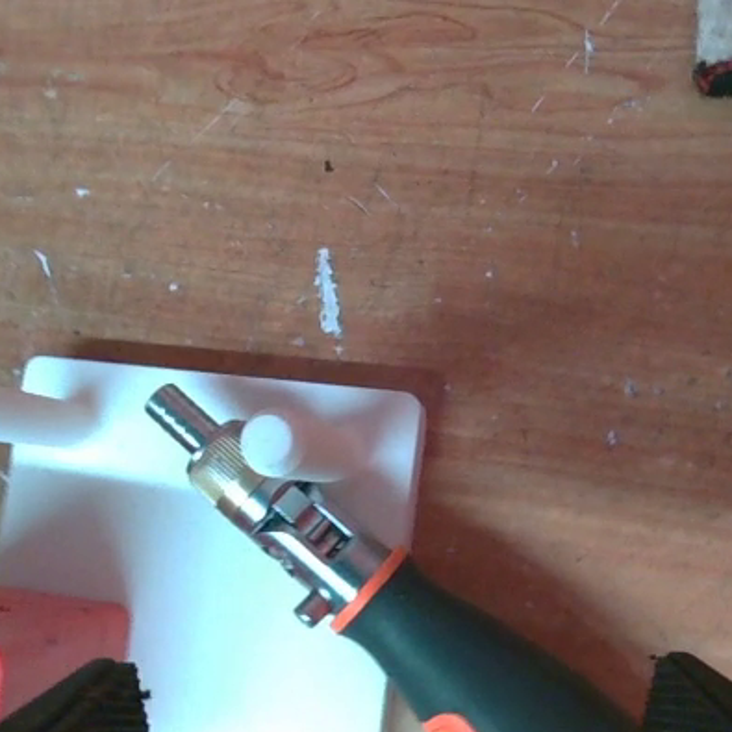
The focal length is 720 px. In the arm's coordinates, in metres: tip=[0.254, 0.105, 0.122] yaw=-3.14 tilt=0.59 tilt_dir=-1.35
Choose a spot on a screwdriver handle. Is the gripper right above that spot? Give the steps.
Screwdriver handle: at (508, 714)
Going straight down, the gripper lands at: (446, 615)
Error right in the picture ≈ 0.014 m
Error up in the picture ≈ -0.021 m
Picture right, in the arm's axes = (cos(yaw), sin(yaw)) = (cos(-3.14), sin(-3.14)) = (-1.000, -0.002)
Picture up, in the arm's axes = (-sin(yaw), cos(yaw)) = (0.002, -1.000)
Move = error right × picture right + error up × picture up = 0.014 × (-1.000, -0.002) + (-0.021) × (0.002, -1.000) = (-0.014, 0.021) m
Goal = tip + move = (0.254, 0.105) + (-0.014, 0.021) = (0.240, 0.126) m
Length of the move = √((-0.014)² + 0.021²) = 0.025 m
Lined up (within 0.02 m)? 0.025 ≥ 0.02, so no
